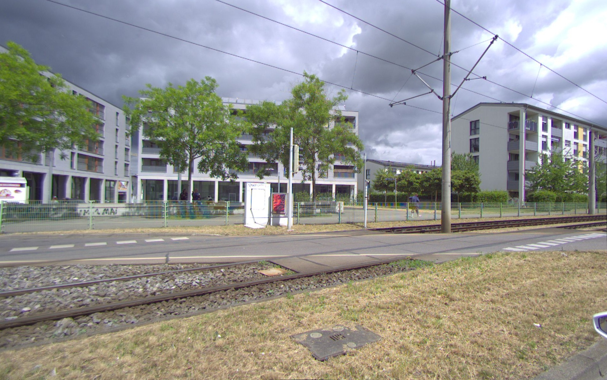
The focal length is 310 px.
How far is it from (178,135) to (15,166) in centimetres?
3278

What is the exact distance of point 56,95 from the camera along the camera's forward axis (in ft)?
41.4

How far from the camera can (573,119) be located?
170 feet

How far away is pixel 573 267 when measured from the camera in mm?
6005

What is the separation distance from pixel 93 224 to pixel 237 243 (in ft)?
23.6

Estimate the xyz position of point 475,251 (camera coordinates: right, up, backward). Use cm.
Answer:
(413, -137, -758)

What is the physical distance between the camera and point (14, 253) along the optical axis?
669 cm

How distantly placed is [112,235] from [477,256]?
10156 mm

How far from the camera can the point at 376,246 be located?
326 inches

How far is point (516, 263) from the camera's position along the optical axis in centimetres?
627

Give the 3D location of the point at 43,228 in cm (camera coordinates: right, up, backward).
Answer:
(-864, -115, -1025)

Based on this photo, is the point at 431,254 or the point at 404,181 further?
the point at 404,181

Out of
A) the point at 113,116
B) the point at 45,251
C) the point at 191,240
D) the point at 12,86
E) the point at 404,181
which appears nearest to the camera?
the point at 45,251

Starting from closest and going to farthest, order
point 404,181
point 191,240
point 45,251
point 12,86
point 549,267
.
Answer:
point 549,267 → point 45,251 → point 191,240 → point 12,86 → point 404,181

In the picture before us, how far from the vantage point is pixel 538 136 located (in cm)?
4663

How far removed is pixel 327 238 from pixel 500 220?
15829mm

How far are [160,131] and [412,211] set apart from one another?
14821 mm

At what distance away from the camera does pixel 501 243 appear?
8973 mm

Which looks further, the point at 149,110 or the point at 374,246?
the point at 149,110

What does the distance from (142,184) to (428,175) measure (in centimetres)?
4401

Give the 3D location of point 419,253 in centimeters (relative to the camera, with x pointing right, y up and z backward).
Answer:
(268, -138, -732)

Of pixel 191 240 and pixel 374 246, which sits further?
pixel 191 240

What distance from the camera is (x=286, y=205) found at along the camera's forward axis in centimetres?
1473
